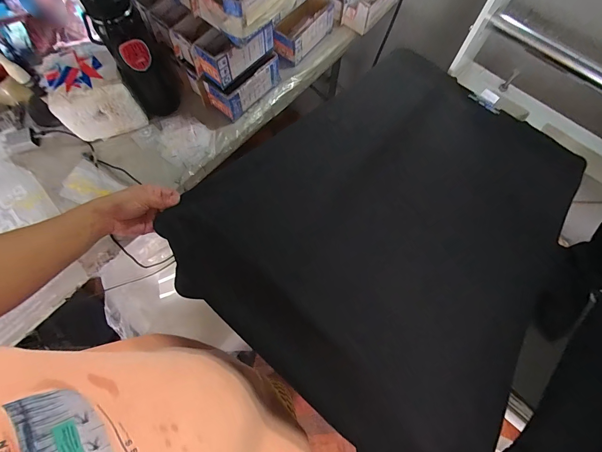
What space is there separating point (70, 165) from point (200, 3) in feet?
1.38

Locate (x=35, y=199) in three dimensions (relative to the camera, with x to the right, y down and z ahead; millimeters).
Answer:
(-548, -55, 649)

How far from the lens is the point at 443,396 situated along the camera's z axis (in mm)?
415

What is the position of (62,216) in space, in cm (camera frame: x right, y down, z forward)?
(-33.7, -1.3, 44.4)

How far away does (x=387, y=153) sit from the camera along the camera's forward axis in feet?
1.78

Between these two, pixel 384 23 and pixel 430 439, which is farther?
pixel 384 23

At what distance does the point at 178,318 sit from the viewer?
105.2 centimetres

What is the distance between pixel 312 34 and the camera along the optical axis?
74.9 cm

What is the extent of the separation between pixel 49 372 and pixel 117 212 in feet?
1.04

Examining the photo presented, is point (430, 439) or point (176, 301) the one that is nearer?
point (430, 439)

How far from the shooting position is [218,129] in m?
0.72

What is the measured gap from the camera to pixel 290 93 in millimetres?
773

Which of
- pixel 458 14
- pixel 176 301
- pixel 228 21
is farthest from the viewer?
pixel 176 301

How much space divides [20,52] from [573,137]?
3.858ft

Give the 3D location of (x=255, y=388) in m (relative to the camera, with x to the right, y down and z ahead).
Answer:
(-0.071, 0.252, 0.488)

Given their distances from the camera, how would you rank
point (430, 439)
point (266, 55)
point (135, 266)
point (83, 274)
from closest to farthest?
point (430, 439)
point (83, 274)
point (266, 55)
point (135, 266)

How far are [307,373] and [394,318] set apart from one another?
0.14 m

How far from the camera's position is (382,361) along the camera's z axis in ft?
1.44

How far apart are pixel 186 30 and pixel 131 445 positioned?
692 mm

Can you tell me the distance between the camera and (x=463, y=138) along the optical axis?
54.8 centimetres

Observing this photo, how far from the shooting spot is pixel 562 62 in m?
0.60

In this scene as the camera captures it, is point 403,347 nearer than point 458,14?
Yes

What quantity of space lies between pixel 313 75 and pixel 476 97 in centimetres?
38.1
